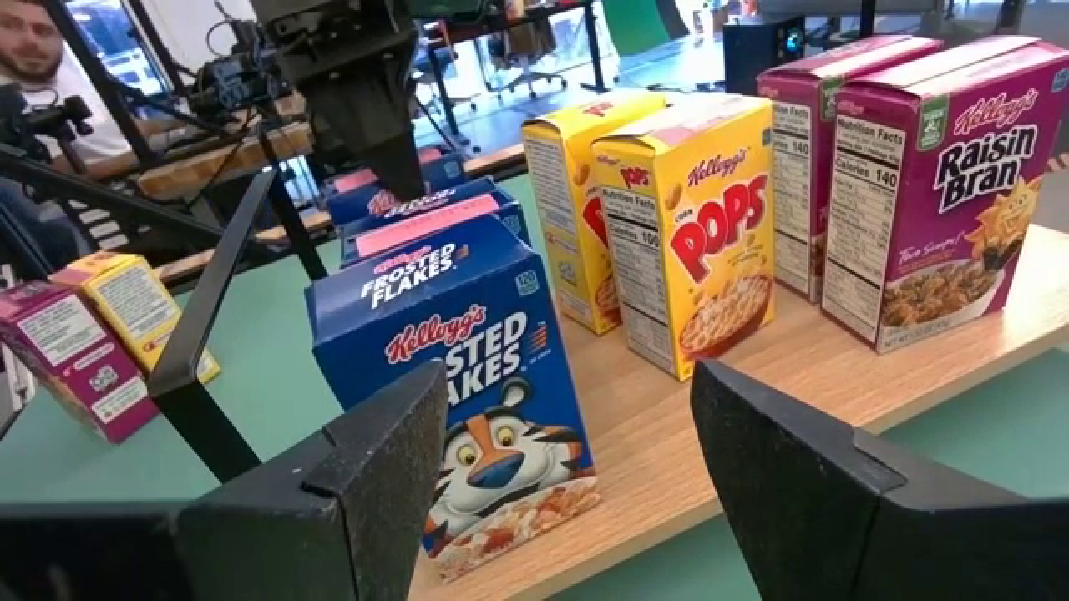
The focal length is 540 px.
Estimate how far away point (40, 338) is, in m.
0.379
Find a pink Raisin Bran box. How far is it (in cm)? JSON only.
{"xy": [947, 119], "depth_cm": 20.1}
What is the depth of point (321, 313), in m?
0.160
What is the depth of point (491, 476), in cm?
19.4
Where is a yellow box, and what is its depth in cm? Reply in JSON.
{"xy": [685, 161], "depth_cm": 21.4}
